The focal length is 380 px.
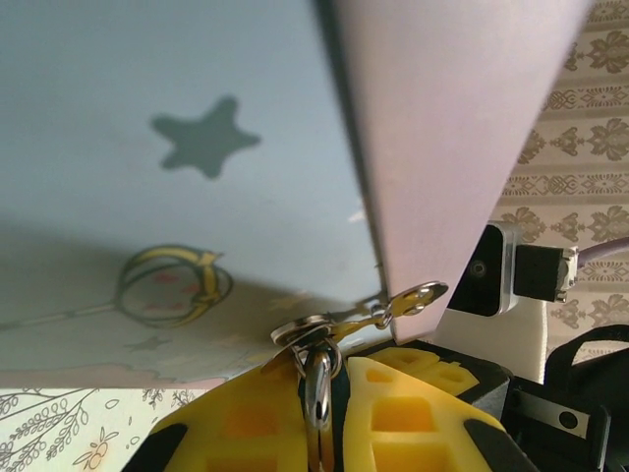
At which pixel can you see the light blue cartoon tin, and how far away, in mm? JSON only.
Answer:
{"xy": [197, 197], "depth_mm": 41}

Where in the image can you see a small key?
(412, 298)

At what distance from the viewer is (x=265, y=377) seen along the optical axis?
8.1 cm

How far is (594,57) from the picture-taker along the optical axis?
619 millimetres

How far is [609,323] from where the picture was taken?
0.615 metres

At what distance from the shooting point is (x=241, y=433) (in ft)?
0.210

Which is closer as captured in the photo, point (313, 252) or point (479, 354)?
point (313, 252)

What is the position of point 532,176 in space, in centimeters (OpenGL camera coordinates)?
(35.8, 10.1, -63.6)

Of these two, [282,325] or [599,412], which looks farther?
[599,412]

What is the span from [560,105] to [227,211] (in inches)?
29.40

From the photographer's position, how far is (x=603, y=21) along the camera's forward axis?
0.617 metres

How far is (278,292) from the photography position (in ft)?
0.211

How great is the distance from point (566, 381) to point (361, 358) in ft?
0.554

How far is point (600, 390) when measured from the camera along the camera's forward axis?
18.7 centimetres

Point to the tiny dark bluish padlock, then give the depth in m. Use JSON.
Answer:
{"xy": [319, 388], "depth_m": 0.065}

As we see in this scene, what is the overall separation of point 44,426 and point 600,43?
828mm

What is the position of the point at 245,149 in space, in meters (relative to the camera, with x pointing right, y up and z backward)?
(-0.007, 0.009, -0.038)

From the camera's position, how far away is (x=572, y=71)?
0.626 meters

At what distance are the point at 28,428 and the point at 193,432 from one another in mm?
84

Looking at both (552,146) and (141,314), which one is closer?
(141,314)
